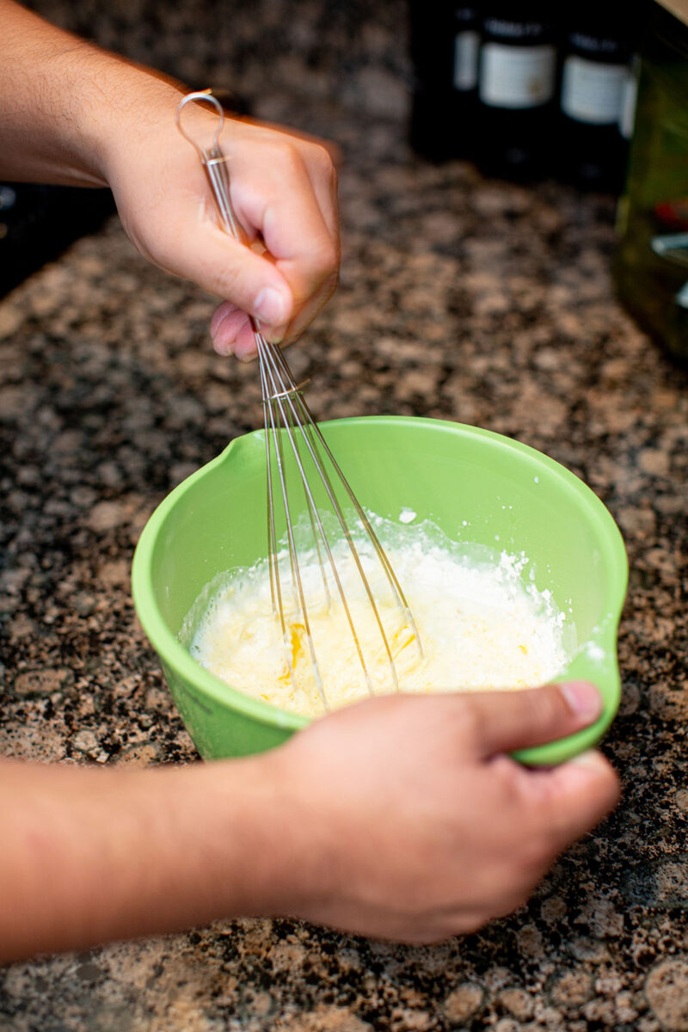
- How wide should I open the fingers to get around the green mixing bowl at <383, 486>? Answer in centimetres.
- 21.9 centimetres
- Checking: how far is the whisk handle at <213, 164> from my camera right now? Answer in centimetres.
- 57.2 centimetres
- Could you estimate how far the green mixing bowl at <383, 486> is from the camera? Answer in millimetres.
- 672 millimetres
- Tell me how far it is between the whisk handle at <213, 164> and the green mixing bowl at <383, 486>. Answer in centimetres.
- 18.0 centimetres
